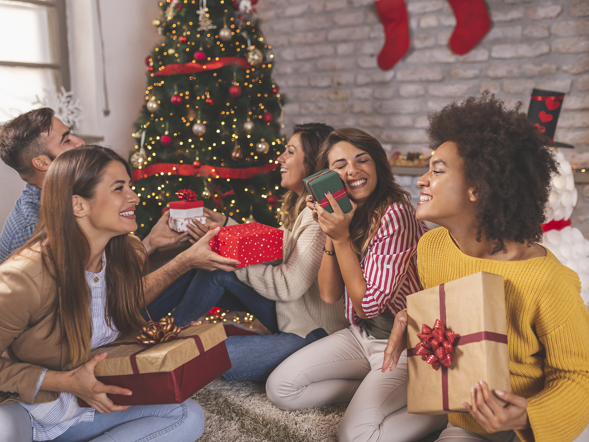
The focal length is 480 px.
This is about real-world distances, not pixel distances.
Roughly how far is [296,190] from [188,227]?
1.83ft

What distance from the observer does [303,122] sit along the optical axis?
4.26 meters

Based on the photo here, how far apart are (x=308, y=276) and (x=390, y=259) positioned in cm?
49

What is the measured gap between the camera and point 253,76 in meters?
3.33

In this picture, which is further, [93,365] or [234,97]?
[234,97]

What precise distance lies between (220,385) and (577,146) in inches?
102

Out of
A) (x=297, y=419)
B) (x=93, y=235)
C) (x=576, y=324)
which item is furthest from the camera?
(x=297, y=419)

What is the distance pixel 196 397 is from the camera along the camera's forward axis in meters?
2.05

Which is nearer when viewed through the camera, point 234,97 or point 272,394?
point 272,394

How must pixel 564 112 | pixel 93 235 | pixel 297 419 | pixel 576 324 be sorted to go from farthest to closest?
pixel 564 112 > pixel 297 419 > pixel 93 235 > pixel 576 324

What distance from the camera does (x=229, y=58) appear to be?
3196 mm

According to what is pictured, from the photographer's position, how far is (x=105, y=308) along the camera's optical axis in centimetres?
154

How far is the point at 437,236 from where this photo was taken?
4.81 ft

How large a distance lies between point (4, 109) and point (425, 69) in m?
3.09

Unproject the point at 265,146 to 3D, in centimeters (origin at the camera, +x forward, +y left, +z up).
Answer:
(328, 19, 51)

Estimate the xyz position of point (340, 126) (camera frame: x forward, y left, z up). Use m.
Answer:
(4.08, -0.38, 0.80)

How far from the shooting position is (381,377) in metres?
1.70

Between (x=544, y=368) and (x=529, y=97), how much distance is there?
8.38 ft

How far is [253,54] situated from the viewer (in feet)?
10.6

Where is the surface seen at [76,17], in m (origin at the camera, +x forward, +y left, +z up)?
(3.71, 1.69, 1.58)

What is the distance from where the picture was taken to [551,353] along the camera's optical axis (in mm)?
1165

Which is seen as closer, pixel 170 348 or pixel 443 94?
pixel 170 348

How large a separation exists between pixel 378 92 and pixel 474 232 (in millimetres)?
2701
